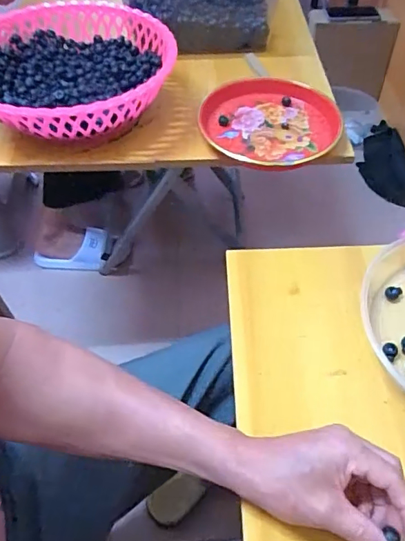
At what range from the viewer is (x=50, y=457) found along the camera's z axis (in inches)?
20.95

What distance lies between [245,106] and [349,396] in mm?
489

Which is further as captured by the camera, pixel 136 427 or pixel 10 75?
pixel 10 75

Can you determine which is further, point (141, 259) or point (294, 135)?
point (141, 259)

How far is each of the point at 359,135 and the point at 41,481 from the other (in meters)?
1.329

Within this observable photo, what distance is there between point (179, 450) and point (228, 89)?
23.35 inches

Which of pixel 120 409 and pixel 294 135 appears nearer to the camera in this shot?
pixel 120 409

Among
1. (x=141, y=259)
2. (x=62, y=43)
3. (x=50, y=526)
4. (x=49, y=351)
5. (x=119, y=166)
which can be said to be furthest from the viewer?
(x=141, y=259)

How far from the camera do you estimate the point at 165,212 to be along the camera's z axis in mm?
1118

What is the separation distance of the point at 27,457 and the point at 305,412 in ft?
0.946

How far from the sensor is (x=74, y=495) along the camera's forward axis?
0.547 metres

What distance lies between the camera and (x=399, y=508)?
0.348 meters

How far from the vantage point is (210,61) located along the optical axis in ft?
2.742

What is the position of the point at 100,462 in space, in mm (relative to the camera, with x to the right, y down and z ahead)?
(-114, 219, 574)

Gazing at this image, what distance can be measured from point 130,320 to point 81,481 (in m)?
0.673

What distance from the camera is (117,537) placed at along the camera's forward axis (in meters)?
0.846

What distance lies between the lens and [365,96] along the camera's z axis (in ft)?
5.005

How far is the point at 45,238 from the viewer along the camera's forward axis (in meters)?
1.185

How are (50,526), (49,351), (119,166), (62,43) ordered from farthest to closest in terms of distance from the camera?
1. (62,43)
2. (119,166)
3. (50,526)
4. (49,351)

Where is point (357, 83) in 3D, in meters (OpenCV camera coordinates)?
(0.541, -0.653, 1.529)

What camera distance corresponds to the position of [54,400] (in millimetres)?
392

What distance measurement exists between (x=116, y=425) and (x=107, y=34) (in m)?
0.650

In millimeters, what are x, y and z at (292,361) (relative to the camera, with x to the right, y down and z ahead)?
(98, 95, 498)
